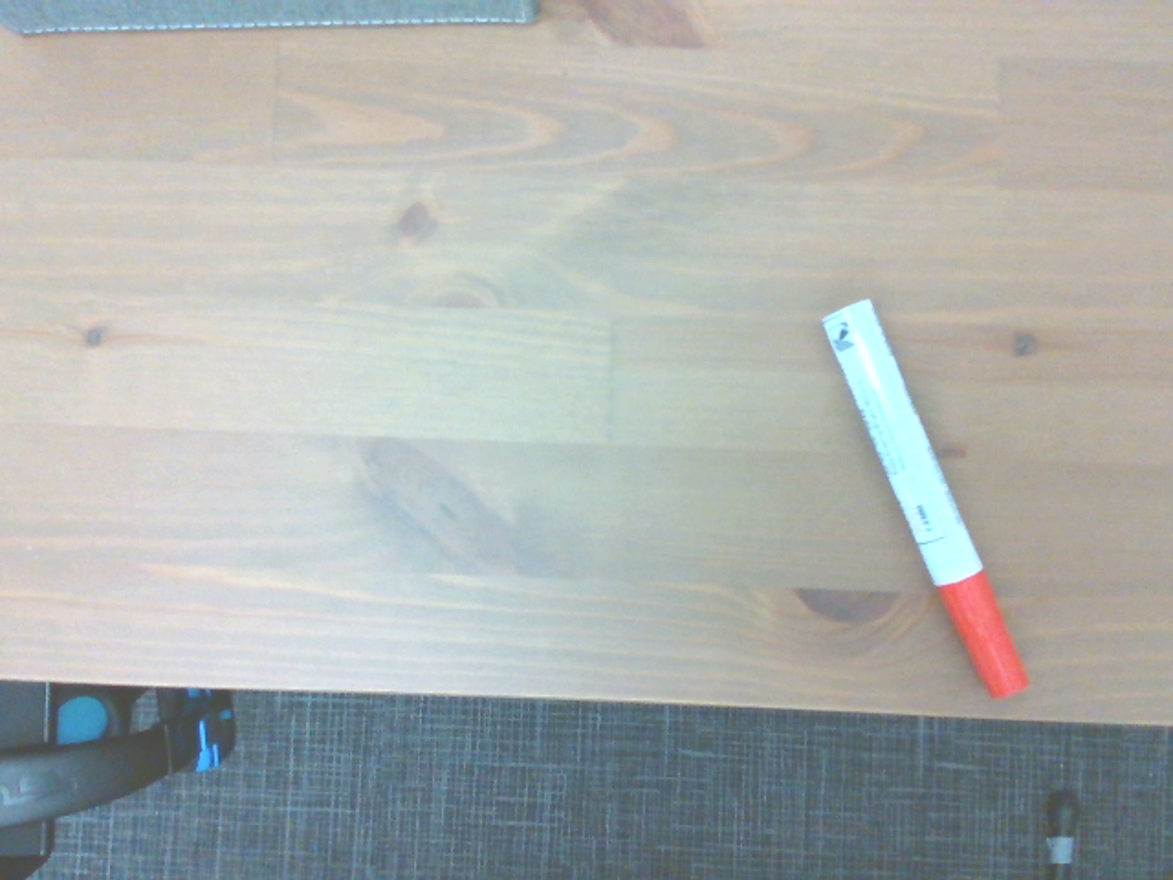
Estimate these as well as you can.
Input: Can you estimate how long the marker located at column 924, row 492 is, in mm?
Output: 132 mm or so.
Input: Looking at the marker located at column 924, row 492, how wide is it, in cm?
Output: I'd estimate 1.6 cm.
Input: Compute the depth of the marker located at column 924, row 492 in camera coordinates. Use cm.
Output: 34.8 cm, roughly.
